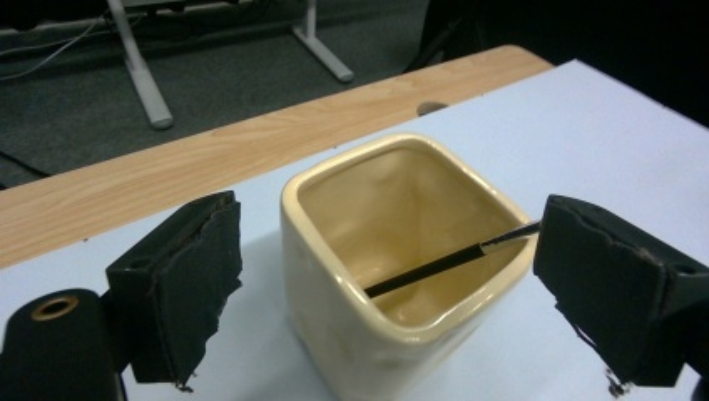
Which of point column 243, row 109 and the cup @ column 393, row 251 is at the front, depth-wise?
The cup @ column 393, row 251
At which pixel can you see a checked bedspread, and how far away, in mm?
No checked bedspread in this image
Find a wood-grain tabletop and give the pixel.
column 168, row 176
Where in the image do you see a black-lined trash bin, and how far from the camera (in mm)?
Not in view
